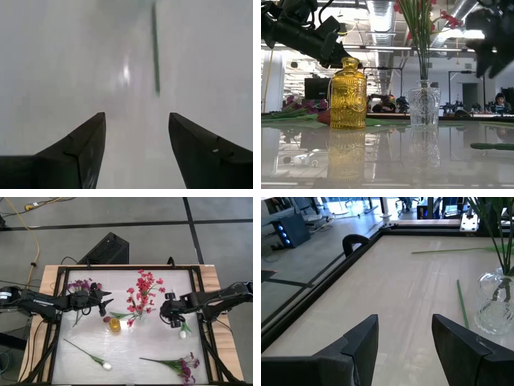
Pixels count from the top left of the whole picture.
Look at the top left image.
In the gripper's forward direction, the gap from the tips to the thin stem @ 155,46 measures 13.9 cm.
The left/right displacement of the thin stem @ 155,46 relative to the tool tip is 3.3 cm right.
